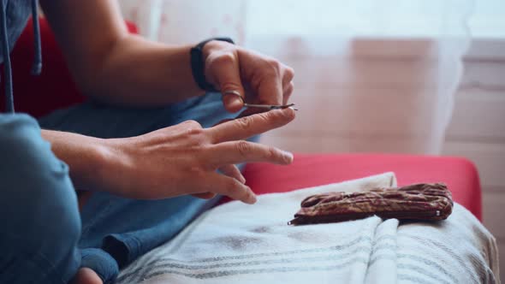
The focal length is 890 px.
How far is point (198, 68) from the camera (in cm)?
106.0
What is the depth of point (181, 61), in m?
1.085
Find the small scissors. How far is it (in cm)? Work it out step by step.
Position in the image: (260, 105)
Edge pixels: (223, 93), (297, 109)
Size in the image = √((297 − 223)² + (109 − 93)²) = 76 px
Actual size ≈ 7.9 cm
Distance from the camera = focal length × actual size ÷ size in the image = 890 × 7.9 ÷ 76 = 92.5 cm
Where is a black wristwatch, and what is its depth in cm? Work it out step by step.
Position in the image: (200, 64)
Edge pixels: (200, 88), (207, 39)
Size in the image = √((207 − 200)² + (88 − 39)²) = 49 px
Actual size ≈ 5.9 cm
Distance from the camera = focal length × actual size ÷ size in the image = 890 × 5.9 ÷ 49 = 107.2 cm
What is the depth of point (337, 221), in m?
0.897
